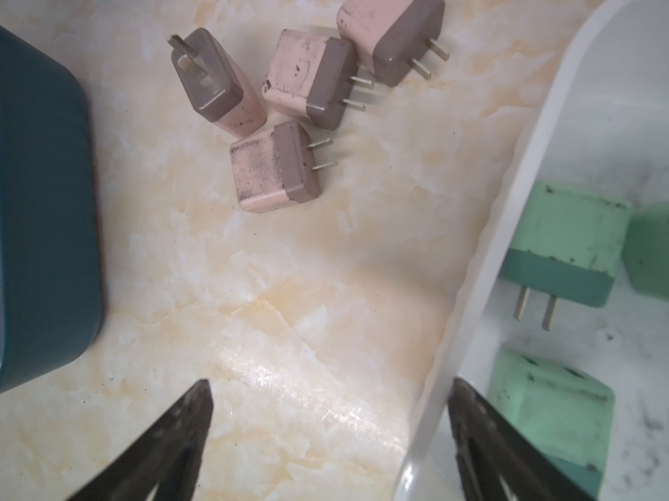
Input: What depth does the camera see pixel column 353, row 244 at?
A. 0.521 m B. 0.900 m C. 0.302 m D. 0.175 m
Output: D.
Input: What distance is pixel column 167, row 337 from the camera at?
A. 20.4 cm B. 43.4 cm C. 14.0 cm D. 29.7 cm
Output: A.
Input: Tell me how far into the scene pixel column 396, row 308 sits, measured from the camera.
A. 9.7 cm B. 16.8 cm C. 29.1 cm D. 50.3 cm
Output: B.
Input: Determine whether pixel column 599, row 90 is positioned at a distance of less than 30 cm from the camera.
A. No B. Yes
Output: B.
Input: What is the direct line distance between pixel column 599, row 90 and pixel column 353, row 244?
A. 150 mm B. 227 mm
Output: A.
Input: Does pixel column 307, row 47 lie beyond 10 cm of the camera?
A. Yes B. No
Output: A.
